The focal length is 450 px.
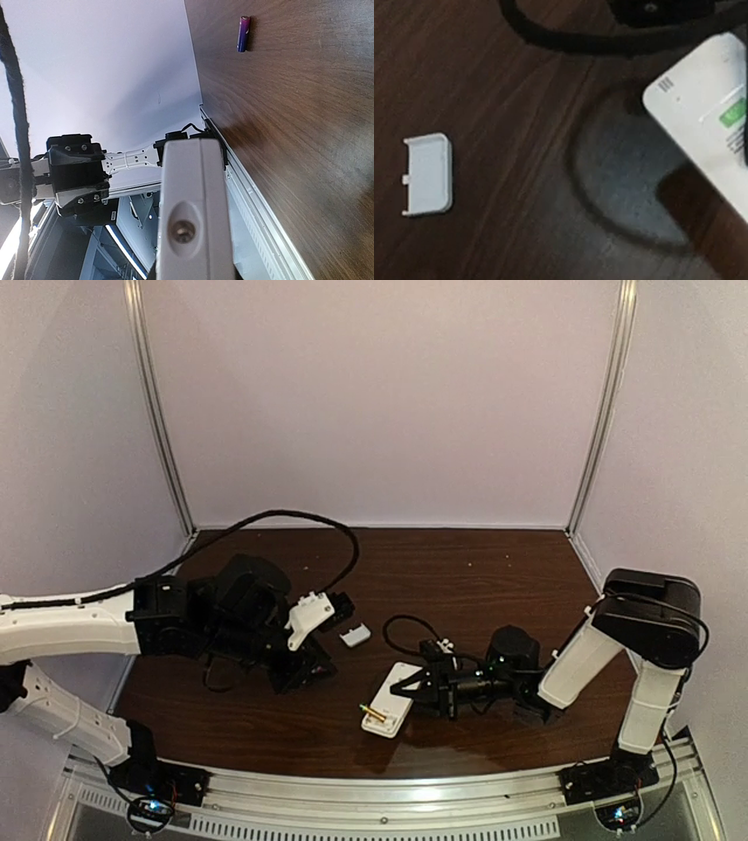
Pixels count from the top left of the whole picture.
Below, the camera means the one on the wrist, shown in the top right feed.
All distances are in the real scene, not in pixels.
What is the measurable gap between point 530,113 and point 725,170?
173mm

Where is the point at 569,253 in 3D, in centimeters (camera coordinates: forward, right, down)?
(27.9, 0.4, 7.1)

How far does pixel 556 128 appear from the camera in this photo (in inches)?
12.32

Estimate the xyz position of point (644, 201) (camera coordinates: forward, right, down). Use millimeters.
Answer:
(281, 53, 39)

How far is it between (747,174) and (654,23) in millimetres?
102

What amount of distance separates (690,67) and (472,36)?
214mm

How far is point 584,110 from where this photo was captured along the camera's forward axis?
12.36 inches

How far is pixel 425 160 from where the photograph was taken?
12.54 inches

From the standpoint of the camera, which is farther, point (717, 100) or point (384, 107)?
point (384, 107)

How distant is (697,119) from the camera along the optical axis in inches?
7.42

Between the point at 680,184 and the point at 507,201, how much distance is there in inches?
4.49

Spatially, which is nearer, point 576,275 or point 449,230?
point 576,275

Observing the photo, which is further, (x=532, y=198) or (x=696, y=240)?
(x=532, y=198)

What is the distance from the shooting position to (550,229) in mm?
288

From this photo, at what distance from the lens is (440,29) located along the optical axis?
37.0 cm

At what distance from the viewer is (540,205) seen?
0.969 feet

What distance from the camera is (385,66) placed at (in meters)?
0.368
